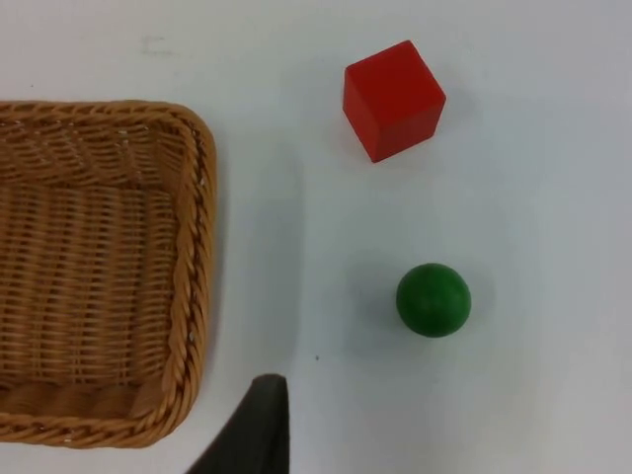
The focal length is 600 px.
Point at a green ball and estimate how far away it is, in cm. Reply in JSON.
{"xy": [434, 299], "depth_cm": 34.4}
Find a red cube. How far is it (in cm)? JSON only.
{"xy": [394, 99], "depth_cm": 37.9}
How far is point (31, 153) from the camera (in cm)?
37.8
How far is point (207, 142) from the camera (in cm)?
35.6
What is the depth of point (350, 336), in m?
0.376
